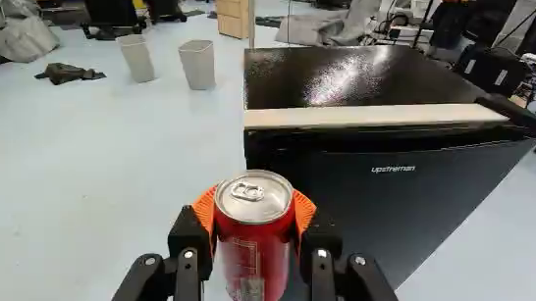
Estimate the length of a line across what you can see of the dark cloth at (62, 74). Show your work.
Real size ≈ 72.1 cm
Opposite edges: (39, 74), (103, 74)
Size in pixels = 103 - 39 = 64 px
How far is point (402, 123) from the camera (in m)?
0.369
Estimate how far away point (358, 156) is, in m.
0.360
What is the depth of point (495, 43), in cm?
145.6
